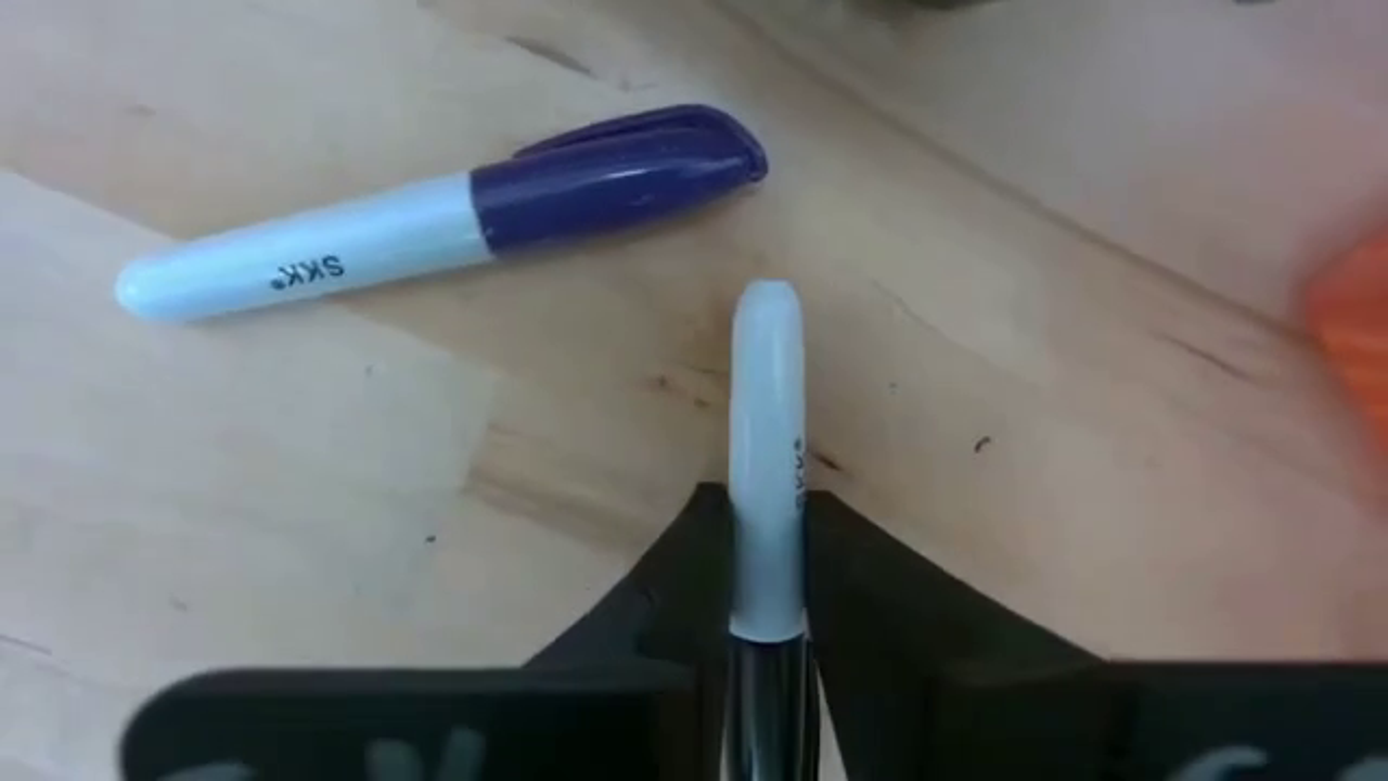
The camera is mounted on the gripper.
The white-barrelled marker located at [764, 434] is how far from the camera in cm? -> 9.0
What's the real length of the purple-capped marker located at [434, 207], longest dimension in cm? -> 8.5
What's the 3D distance the purple-capped marker located at [434, 207] to the white-barrelled marker located at [764, 434] in cm? -> 5.0
